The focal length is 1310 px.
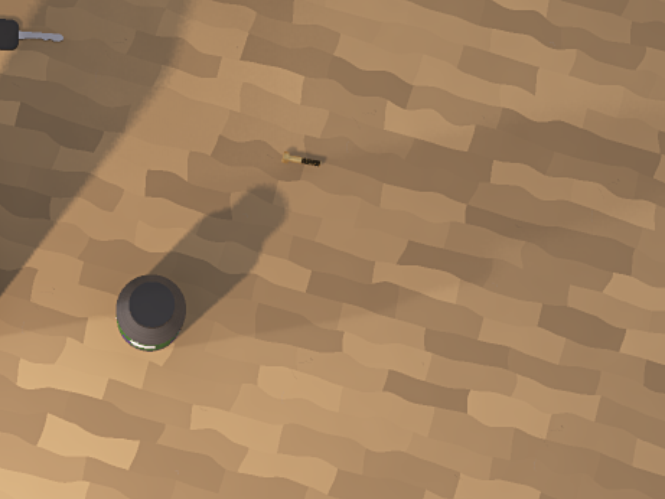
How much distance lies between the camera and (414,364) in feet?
3.21

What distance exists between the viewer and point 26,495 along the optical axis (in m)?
0.92

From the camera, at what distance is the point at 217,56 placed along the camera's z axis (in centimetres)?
98.9

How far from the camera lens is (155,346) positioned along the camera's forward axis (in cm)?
90.6

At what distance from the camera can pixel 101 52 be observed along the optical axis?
3.204 ft
